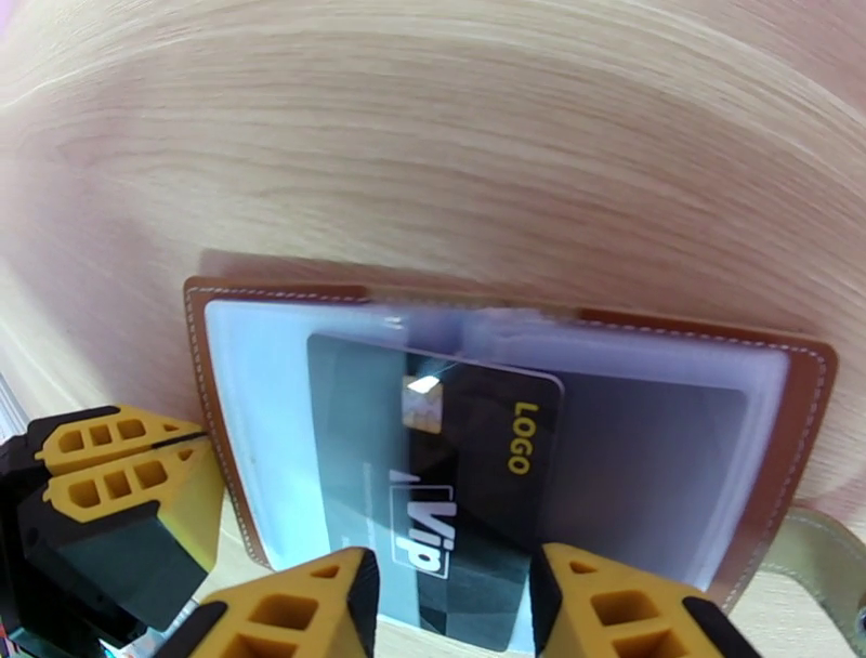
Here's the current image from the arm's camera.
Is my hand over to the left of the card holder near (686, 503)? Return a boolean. true
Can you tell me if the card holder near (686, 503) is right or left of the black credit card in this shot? right
